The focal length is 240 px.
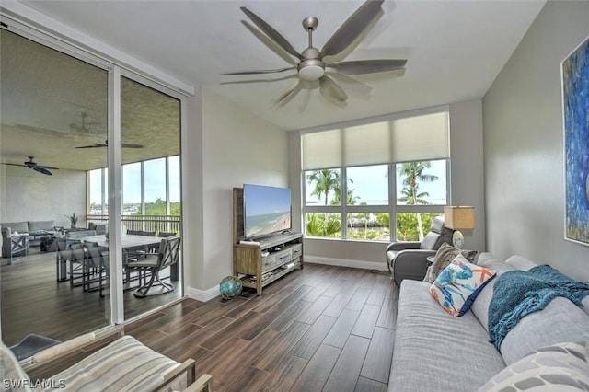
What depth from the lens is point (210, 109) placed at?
3.21 m

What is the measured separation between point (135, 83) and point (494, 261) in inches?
155

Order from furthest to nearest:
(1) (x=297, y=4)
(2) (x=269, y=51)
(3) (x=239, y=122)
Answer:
(3) (x=239, y=122) → (2) (x=269, y=51) → (1) (x=297, y=4)

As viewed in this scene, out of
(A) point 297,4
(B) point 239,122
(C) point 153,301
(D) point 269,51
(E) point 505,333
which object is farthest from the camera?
(B) point 239,122

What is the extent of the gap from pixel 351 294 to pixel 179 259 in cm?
235

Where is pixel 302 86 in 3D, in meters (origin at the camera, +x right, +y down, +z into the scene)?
(0.07, -0.98, 2.14)

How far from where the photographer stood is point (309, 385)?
166 cm

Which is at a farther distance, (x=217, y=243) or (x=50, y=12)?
(x=217, y=243)

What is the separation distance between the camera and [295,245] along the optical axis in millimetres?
4250

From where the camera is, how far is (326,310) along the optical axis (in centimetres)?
275

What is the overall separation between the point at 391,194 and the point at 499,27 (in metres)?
2.63

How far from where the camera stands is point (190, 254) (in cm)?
320

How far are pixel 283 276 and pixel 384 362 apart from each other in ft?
7.47

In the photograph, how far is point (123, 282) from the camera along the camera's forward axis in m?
2.60

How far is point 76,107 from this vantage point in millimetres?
2221

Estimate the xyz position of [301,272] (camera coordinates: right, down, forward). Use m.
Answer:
(0.12, 1.35, 4.19)

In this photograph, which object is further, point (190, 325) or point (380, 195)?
point (380, 195)

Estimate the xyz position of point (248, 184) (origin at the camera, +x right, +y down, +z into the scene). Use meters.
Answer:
(-0.71, -0.17, 3.63)

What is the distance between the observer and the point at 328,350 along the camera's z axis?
2.03 meters

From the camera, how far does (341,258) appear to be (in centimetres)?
459

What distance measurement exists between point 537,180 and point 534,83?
83 centimetres

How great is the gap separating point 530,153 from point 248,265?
330cm

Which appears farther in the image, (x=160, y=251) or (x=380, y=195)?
(x=380, y=195)
